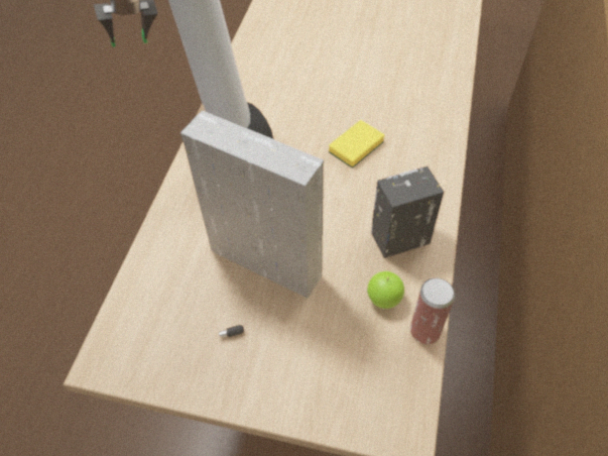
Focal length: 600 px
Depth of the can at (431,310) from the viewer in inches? approximately 35.5 in
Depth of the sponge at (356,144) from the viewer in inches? approximately 48.8 in
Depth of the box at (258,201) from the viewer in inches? approximately 35.3 in
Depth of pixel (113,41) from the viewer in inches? approximately 51.5 in
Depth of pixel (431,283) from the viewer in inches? approximately 35.9 in
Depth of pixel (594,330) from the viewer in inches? approximately 41.9 in
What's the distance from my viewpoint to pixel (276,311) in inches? approximately 40.9 in
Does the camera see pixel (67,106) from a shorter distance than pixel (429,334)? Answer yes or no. no
